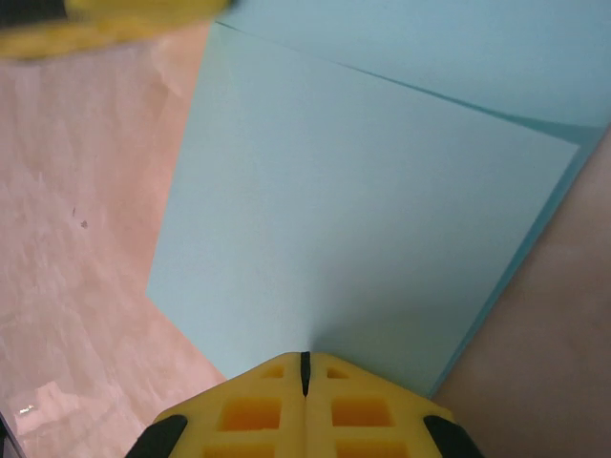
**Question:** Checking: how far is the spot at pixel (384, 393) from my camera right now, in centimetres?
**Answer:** 7.1

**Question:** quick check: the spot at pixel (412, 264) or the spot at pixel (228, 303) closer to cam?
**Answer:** spot at pixel (412, 264)

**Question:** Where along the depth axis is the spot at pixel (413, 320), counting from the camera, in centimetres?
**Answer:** 7.8

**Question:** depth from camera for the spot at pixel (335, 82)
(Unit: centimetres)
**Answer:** 8.3

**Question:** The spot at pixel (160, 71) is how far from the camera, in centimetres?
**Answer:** 11.7

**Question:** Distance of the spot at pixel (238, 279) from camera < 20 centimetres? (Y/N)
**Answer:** Y

